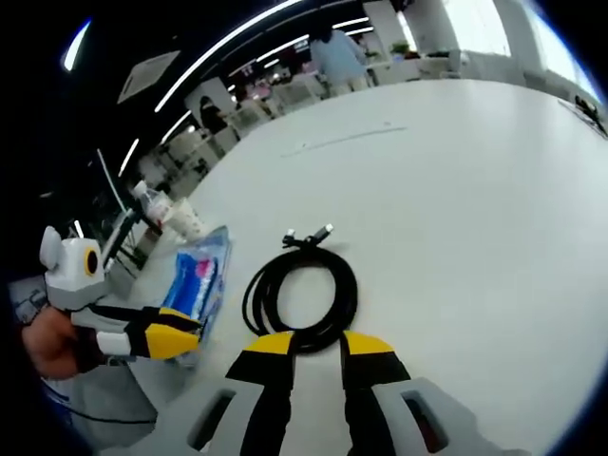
In the actual world, the paper cup at 189,223 is how far from the blue pack at 199,276, in millimetres?
Looks like 136mm.
How far back from the lens is the paper cup at 189,223, in millimetres?
Depth: 332mm.
is the blue pack at 199,276 nearer to camera compared to the surface at 473,206
Nope
For this image, determine the depth of the surface at 469,237. I need it in millimetres.
Somewhere near 146mm.
